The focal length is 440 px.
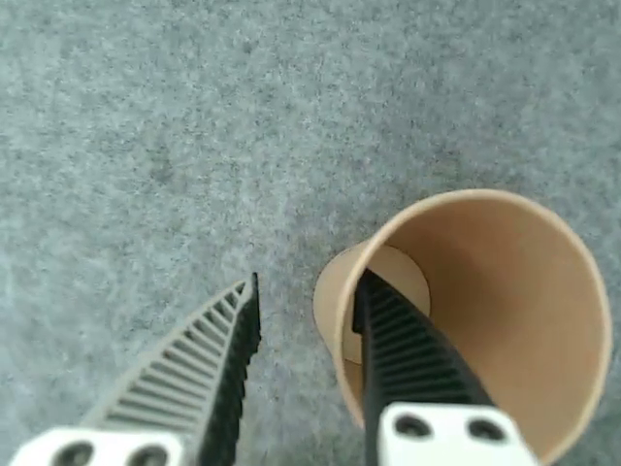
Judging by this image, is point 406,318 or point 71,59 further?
point 71,59

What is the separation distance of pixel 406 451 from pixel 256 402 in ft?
0.393

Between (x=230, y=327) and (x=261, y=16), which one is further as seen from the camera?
(x=261, y=16)

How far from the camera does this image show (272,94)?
191 millimetres

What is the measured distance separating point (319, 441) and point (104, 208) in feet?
0.424

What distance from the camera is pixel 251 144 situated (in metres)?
0.188

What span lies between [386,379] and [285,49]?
15.5 cm

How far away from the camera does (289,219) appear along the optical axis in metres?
0.188

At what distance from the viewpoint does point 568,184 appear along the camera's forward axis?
212 millimetres

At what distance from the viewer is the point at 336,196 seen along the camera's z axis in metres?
0.192

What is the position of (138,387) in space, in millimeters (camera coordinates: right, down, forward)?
(-34, 30, 86)

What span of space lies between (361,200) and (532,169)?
0.282 ft

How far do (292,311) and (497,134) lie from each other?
0.127m

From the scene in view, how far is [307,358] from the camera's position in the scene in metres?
0.184

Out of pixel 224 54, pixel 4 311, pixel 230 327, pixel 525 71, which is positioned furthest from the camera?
pixel 525 71

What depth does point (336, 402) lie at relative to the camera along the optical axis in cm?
18.5

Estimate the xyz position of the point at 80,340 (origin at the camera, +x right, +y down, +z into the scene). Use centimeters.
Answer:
(-8.9, 4.1, 17.0)

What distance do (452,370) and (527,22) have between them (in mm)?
198

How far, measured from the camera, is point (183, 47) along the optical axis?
7.34 inches

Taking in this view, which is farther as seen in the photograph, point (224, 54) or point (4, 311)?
point (224, 54)

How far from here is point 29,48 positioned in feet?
0.578

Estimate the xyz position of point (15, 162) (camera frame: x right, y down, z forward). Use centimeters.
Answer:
(-11.5, -2.8, 17.2)

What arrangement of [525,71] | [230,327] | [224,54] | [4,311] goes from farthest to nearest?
1. [525,71]
2. [224,54]
3. [4,311]
4. [230,327]
